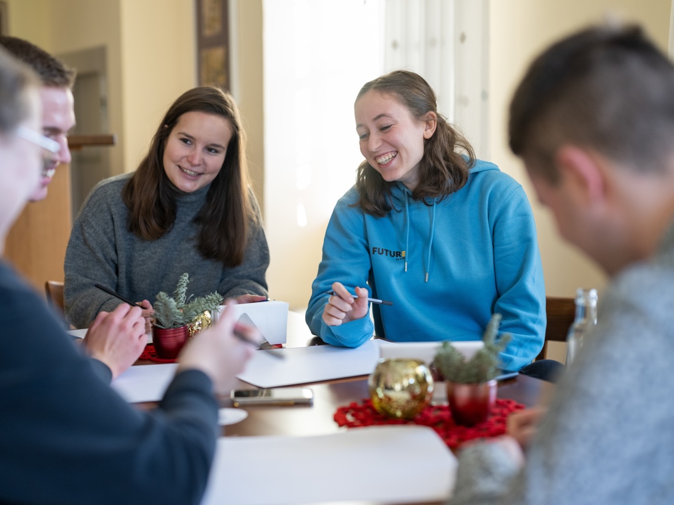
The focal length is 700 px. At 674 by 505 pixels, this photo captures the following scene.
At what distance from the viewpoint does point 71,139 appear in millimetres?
3160

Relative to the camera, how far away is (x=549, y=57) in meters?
0.72

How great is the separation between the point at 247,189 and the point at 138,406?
125 centimetres

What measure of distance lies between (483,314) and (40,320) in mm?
1324

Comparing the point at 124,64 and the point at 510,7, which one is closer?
the point at 510,7

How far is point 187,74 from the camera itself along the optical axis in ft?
15.3

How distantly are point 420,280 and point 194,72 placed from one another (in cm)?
319

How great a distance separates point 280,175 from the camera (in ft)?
13.2

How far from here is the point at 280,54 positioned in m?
3.93

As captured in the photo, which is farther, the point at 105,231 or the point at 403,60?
the point at 403,60

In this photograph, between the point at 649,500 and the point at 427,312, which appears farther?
the point at 427,312

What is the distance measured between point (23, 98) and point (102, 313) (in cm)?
69

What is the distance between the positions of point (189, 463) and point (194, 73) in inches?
164

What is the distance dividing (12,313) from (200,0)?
418 cm

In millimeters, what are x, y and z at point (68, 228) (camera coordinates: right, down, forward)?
(-1272, -112, 3314)

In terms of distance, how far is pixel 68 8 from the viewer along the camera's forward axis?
5.36 meters

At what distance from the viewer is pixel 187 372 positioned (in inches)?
32.8

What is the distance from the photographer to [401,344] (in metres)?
1.28

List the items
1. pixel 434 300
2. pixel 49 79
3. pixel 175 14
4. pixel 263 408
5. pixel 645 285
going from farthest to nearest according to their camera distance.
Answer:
pixel 175 14 → pixel 434 300 → pixel 49 79 → pixel 263 408 → pixel 645 285

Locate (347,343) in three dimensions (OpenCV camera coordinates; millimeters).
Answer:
(25, 209, 1614)

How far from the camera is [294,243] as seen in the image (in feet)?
13.6

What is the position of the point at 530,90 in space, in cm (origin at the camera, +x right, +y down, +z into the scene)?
(20, -17, 73)

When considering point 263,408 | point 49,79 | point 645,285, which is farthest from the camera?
point 49,79
